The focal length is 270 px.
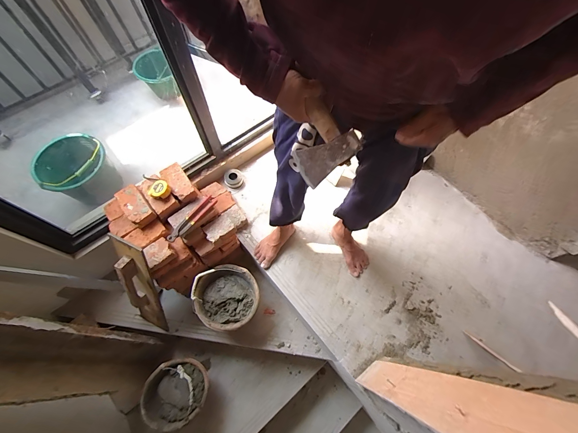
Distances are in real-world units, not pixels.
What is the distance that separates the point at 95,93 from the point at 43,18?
47.1cm

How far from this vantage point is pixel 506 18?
0.199 metres

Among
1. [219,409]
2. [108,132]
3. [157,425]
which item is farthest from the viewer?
[108,132]

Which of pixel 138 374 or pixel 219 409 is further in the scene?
pixel 219 409

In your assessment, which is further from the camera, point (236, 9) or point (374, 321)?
point (374, 321)

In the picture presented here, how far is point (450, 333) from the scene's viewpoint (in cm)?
101.6

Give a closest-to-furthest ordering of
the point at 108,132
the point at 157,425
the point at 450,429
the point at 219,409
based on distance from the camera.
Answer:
the point at 450,429 → the point at 157,425 → the point at 219,409 → the point at 108,132

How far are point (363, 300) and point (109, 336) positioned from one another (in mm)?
915

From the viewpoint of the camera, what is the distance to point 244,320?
103.1 centimetres

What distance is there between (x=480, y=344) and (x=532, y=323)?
9.58 inches

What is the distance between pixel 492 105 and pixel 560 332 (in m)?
1.146

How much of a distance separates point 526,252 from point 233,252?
4.123ft

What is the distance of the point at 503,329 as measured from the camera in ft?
3.354

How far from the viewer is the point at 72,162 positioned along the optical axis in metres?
1.025

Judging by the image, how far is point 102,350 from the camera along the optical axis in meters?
0.917

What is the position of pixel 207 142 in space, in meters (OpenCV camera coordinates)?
(-0.347, -0.312, 1.143)

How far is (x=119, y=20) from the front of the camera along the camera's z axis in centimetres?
161.2

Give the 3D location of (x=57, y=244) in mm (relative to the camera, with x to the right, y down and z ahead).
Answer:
(-808, 99, 944)

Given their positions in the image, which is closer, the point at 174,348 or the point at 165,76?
the point at 174,348

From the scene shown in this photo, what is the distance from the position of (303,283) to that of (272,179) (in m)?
0.513

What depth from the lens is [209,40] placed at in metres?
0.381

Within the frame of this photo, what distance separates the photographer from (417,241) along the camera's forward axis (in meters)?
1.183

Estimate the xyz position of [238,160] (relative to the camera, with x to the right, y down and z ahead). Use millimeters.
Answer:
(-245, -268, 1301)
